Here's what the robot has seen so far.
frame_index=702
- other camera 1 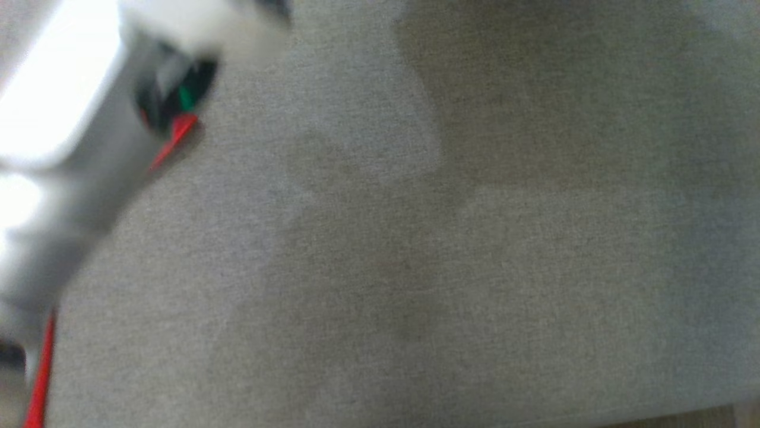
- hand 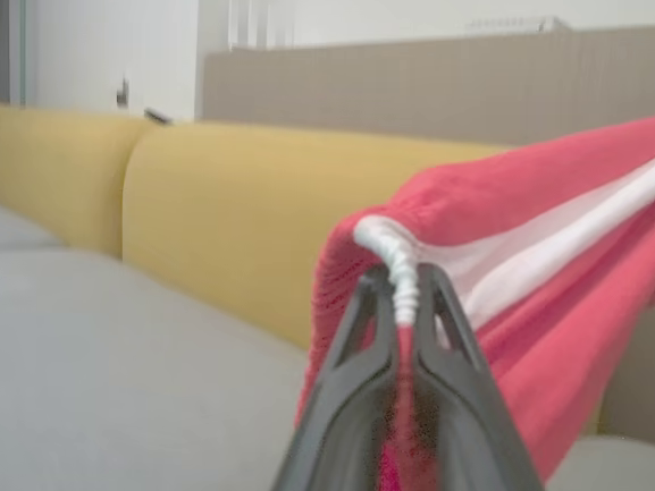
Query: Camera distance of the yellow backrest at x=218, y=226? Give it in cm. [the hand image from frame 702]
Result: about 112.1 cm
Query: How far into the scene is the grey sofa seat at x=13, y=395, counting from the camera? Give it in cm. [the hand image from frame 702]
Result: about 64.6 cm
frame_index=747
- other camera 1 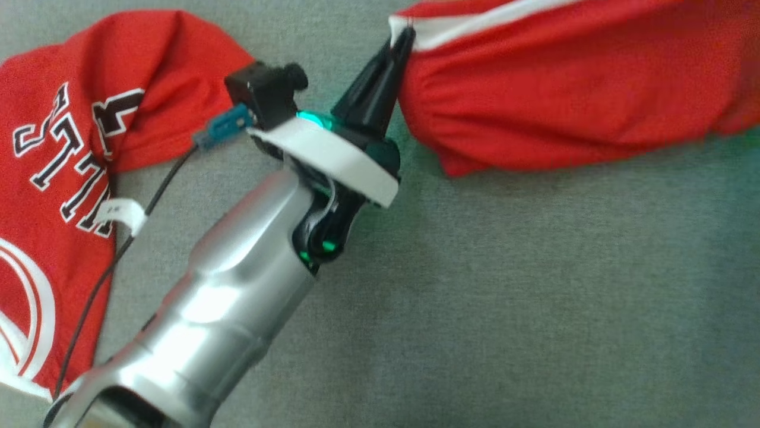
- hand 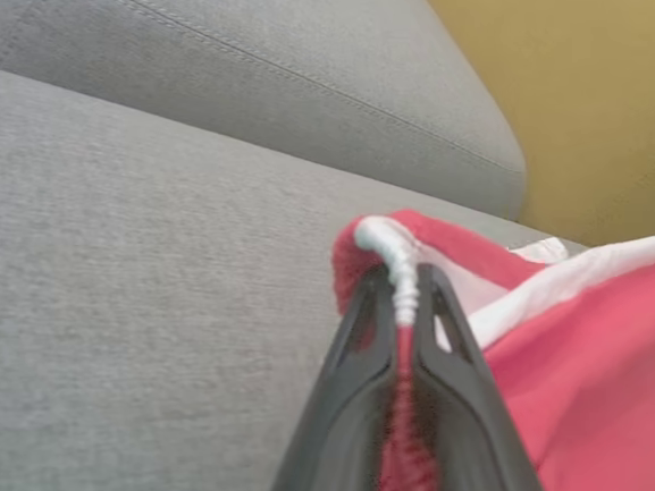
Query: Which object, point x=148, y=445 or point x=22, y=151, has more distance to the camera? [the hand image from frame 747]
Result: point x=22, y=151
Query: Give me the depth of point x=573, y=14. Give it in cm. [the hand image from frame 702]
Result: about 112.1 cm
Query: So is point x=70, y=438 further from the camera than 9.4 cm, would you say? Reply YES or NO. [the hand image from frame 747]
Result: YES
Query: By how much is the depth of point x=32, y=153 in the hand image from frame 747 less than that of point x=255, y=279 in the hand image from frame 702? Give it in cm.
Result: 83.6 cm
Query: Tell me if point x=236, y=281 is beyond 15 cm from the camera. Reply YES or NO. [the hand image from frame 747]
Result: YES
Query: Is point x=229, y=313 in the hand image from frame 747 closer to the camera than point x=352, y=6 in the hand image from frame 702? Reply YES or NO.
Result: YES
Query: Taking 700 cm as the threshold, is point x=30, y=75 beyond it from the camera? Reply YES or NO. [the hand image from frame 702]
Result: NO
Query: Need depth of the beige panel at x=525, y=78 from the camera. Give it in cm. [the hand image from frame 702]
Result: about 93.0 cm
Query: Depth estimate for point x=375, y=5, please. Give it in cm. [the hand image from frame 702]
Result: about 153.0 cm
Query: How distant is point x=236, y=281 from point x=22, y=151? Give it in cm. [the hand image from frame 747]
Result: about 7.9 cm
